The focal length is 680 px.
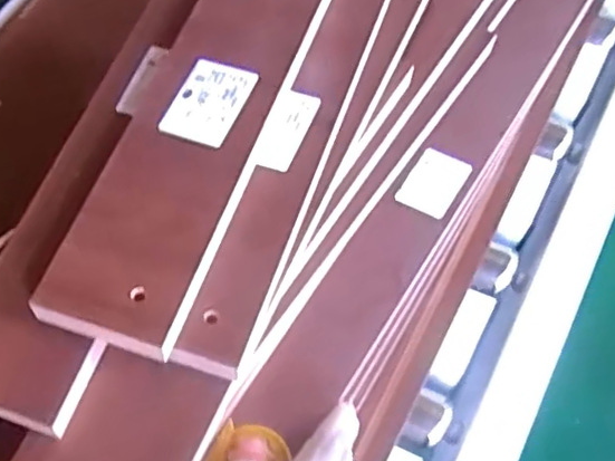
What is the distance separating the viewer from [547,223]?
706mm

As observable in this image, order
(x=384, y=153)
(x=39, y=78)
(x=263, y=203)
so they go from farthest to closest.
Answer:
(x=39, y=78) → (x=384, y=153) → (x=263, y=203)

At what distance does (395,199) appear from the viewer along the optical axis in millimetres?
602

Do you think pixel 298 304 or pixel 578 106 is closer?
pixel 298 304

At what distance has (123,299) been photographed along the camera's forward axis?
0.346 metres

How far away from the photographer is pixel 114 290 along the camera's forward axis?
13.71 inches

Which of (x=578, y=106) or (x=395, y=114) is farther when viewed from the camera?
(x=578, y=106)

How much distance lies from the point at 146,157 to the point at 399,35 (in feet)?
0.710

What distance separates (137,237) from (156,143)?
0.222 ft

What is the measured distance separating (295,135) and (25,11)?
52.4cm

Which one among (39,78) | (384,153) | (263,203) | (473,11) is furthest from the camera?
(39,78)

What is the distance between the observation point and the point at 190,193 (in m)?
0.386

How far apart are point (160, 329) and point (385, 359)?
25.5 centimetres

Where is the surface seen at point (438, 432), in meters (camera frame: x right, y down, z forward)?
(0.106, 0.171, 0.584)

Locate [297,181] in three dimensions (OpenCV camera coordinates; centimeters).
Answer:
(-0.9, -2.7, 42.0)

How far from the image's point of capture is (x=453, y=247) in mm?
602

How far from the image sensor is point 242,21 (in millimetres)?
474

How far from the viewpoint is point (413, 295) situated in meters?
0.559

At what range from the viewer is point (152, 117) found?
420 mm

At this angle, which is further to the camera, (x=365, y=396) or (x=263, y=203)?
(x=365, y=396)

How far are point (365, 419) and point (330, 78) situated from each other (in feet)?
0.836

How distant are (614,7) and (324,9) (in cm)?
49.6

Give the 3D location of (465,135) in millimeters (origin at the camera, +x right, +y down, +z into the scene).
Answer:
(124, -74, 621)
